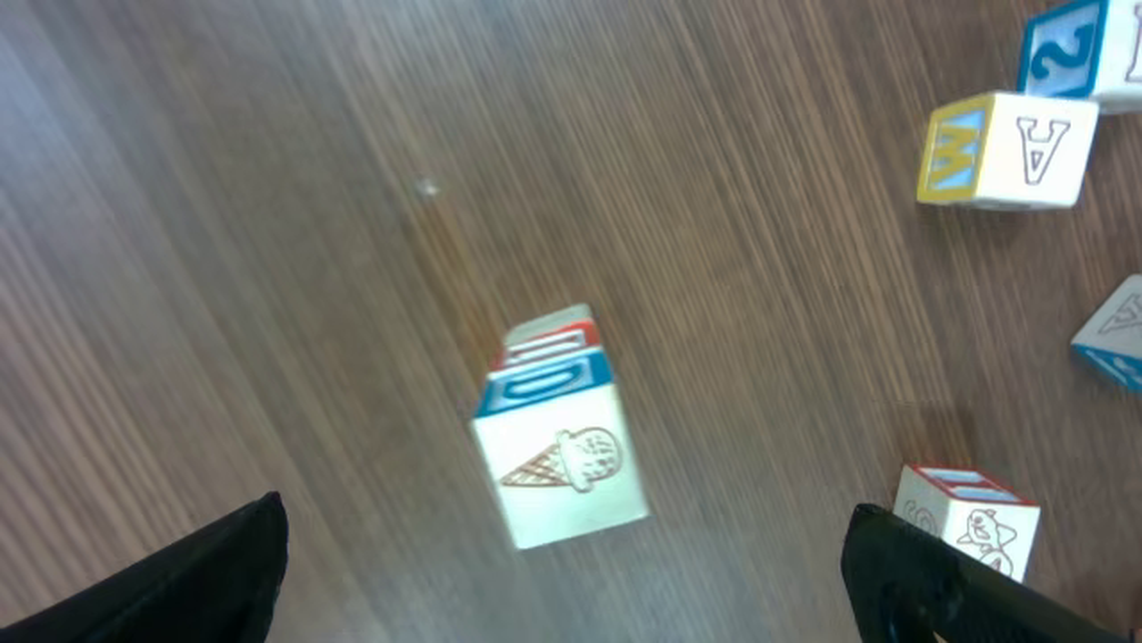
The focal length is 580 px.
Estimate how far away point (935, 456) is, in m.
0.214
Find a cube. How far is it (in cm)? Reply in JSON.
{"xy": [953, 501], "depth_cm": 18.7}
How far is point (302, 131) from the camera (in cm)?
19.0
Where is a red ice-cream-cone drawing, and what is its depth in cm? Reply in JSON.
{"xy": [580, 461], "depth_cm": 11.5}
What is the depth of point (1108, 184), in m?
0.197
